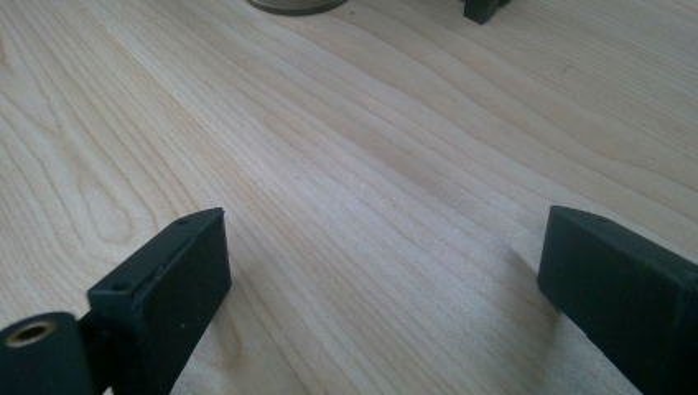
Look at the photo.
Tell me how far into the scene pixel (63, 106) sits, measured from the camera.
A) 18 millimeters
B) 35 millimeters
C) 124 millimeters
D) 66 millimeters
C
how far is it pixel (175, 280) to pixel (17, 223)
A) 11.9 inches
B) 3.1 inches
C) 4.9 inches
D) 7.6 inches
B
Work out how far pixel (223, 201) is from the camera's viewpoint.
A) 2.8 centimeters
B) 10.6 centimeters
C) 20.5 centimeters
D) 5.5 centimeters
B
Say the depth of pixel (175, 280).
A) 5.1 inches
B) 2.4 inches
B
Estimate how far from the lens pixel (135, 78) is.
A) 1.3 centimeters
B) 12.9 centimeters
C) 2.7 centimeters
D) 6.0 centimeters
B
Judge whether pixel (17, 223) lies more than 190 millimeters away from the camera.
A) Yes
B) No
B
